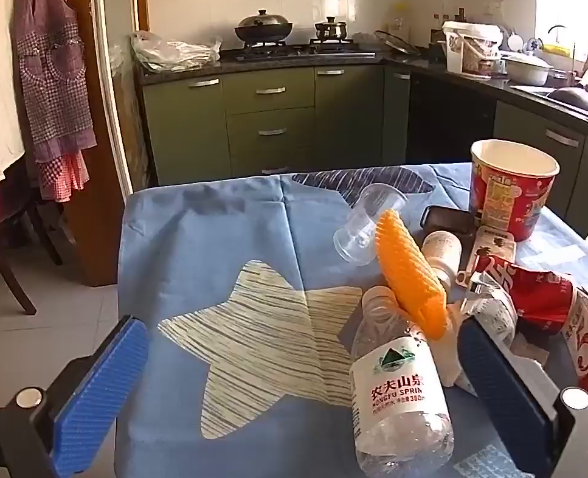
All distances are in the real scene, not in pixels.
Measure the straight-line distance from the spot at pixel (141,443) to the spot at pixel (374,89). Use a full sentence.
Answer: The spot at pixel (141,443) and the spot at pixel (374,89) are 6.4 ft apart.
Give me the depth of the spot at pixel (250,174). Use a full sentence.
Answer: The distance between the lens and the spot at pixel (250,174) is 6.4 ft.
Distance of the spot at pixel (374,89) from the lens? Use a full sentence.
Answer: The range from the camera to the spot at pixel (374,89) is 6.1 ft.
hey which is further back, the spot at pixel (418,195) or the spot at pixel (30,183)
Use a full sentence.
Answer: Between the spot at pixel (418,195) and the spot at pixel (30,183), the one lying at greater depth is the spot at pixel (30,183).
